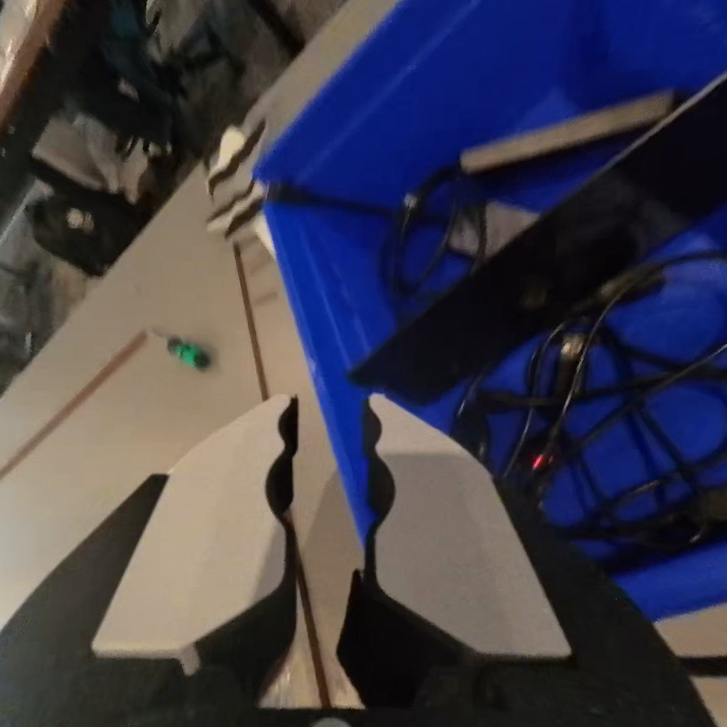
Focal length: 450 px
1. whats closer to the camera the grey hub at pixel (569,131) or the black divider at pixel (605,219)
black divider
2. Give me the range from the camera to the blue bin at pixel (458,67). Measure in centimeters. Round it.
29
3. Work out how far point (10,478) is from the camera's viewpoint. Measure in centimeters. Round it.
63
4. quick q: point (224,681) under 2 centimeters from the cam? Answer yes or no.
No.
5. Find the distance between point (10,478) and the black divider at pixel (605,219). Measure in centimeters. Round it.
80
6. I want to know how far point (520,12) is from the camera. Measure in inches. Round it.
11
